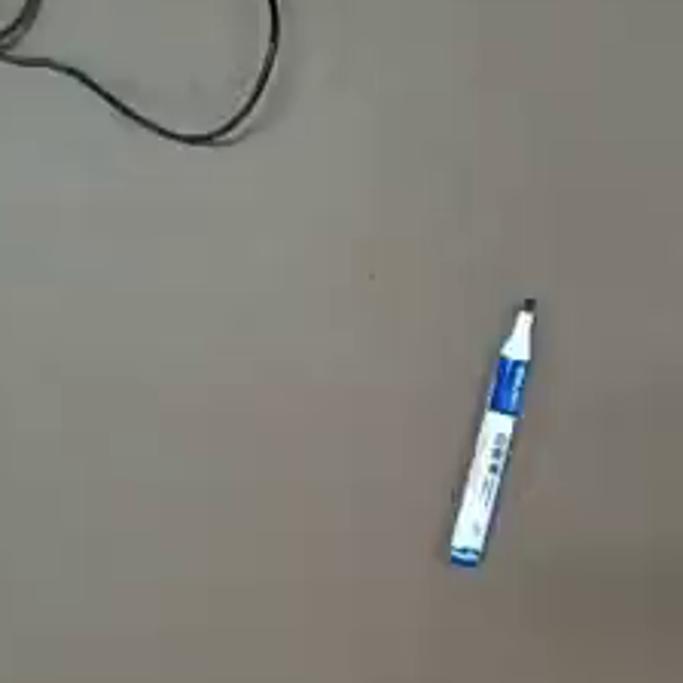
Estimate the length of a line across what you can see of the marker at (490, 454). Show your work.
Physical size ~ 13.7 cm
Edge pixels: (461, 565), (531, 300)
Size in the image = sqrt((531 - 461)**2 + (565 - 300)**2) = 274 px
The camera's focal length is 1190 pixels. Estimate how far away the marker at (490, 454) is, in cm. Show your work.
Depth = focal length * physical size / size in the image = 1190 * 13.7 / 274 = 59.5 cm
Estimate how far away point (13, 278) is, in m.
0.58
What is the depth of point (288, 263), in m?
0.58
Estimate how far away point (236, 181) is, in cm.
57.9
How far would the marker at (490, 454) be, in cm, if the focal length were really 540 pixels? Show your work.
Depth = focal length * physical size / size in the image = 540 * 13.7 / 274 = 27.0 cm
